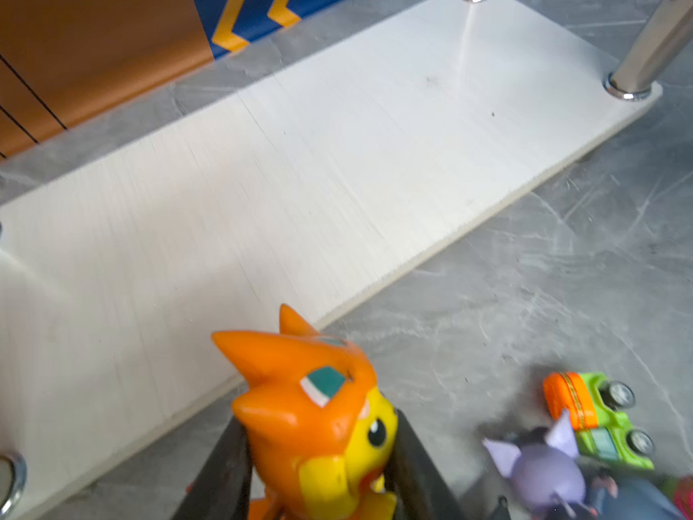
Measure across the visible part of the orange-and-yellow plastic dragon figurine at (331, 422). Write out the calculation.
Actual size ≈ 3.3 cm
Edges: (248, 438), (394, 411)
Size in the image = √((394 − 248)² + (438 − 411)²) = 148 px
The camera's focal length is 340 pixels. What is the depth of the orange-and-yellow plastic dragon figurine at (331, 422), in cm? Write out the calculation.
Depth = focal length × actual size ÷ size in the image = 340 × 3.3 ÷ 148 = 7.6 cm
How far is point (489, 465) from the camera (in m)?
0.208
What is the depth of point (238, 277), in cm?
20.8
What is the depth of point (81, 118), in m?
0.417
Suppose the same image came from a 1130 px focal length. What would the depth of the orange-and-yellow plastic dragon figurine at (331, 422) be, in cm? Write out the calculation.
Depth = focal length × actual size ÷ size in the image = 1130 × 3.3 ÷ 148 = 25.2 cm
